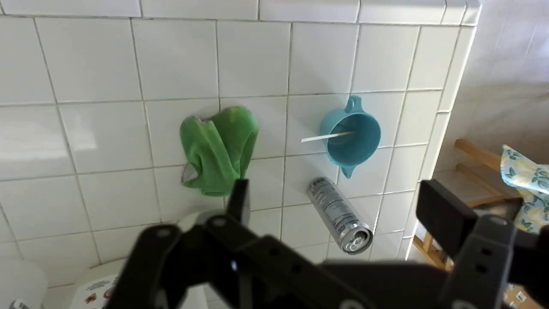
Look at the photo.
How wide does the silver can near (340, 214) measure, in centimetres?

5.3 centimetres

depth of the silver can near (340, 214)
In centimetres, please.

50.5 centimetres

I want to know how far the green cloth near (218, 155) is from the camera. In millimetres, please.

493 millimetres

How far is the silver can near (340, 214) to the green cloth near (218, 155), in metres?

0.215 metres

